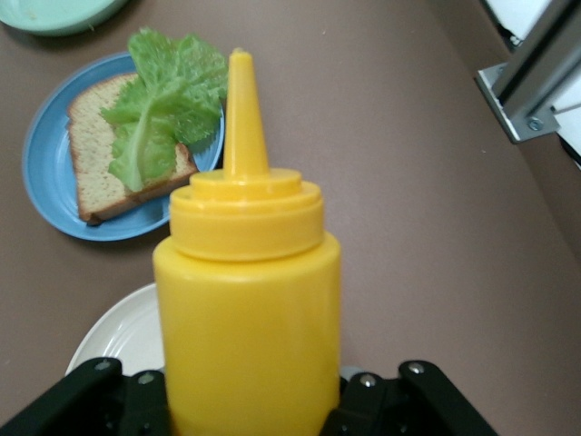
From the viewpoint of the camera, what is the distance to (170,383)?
91mm

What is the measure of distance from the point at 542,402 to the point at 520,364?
27 mm

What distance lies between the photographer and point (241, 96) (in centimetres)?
8.6

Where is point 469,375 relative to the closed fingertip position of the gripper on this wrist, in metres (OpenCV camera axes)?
(0.146, 0.059, 0.102)

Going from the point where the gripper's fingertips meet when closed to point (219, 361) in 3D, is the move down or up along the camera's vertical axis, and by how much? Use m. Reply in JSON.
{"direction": "up", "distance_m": 0.028}

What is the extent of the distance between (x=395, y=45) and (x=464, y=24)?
7.6 cm

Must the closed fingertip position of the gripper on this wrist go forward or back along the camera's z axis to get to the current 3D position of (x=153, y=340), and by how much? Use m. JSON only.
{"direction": "forward", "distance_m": 0.134}

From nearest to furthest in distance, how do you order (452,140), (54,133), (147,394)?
(147,394) < (452,140) < (54,133)

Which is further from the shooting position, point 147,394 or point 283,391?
point 147,394

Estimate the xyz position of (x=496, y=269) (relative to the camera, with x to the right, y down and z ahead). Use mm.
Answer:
(168, 41, 288)

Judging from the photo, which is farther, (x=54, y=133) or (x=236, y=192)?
(x=54, y=133)

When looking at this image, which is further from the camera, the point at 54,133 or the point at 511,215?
the point at 54,133

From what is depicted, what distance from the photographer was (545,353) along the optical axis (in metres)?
0.263

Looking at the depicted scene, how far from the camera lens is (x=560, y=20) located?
23.8 centimetres

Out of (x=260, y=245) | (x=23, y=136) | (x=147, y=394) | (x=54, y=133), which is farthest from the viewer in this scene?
(x=23, y=136)

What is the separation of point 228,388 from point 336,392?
3.4cm

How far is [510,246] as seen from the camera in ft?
0.959

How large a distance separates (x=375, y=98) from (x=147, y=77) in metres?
0.229

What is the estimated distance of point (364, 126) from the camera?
35.0 centimetres

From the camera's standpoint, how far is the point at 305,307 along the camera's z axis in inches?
3.25

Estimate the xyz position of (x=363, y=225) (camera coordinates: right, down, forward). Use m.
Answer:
(0.064, 0.006, 0.316)

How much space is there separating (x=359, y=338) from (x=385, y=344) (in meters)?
0.021

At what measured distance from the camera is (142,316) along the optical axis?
0.302 metres

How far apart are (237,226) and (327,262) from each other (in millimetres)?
28

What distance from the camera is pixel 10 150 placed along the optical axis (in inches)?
16.02

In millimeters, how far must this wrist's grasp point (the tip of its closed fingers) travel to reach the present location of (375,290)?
155

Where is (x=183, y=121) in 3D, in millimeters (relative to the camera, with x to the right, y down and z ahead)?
(-105, -95, 338)
